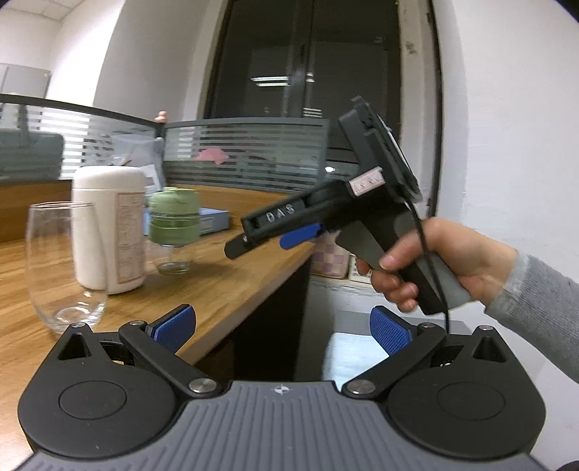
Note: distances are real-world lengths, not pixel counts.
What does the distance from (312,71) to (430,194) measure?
1193mm

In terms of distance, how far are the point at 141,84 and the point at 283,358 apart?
1818 mm

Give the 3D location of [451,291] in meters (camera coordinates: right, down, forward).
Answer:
(0.119, 0.035, 0.168)

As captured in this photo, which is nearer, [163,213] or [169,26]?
[163,213]

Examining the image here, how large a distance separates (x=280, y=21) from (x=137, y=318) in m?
2.349

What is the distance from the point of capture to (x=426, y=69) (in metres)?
1.373

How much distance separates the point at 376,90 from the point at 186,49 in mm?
1490

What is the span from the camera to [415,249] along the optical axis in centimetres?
16.8

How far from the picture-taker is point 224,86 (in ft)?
6.258

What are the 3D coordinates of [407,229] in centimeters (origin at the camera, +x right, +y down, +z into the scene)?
(8.5, -0.9, 17.6)

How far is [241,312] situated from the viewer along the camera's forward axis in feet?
1.217

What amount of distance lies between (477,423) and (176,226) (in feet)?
1.390

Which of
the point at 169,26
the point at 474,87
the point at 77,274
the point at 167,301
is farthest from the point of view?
the point at 169,26

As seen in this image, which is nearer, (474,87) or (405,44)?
(474,87)

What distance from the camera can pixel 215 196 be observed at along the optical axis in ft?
2.853

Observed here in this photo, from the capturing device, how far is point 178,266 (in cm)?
44.0

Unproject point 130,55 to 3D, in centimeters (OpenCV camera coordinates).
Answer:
(-99.6, -120.4, 122.4)

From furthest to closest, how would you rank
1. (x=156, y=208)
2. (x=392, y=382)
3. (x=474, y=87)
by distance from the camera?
(x=474, y=87)
(x=156, y=208)
(x=392, y=382)

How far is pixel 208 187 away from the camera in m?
0.874

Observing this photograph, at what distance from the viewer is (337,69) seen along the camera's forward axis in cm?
161.2

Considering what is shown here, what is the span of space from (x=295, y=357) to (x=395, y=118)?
153.2cm

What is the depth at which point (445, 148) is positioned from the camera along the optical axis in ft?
2.821

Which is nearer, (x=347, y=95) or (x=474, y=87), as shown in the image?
(x=474, y=87)
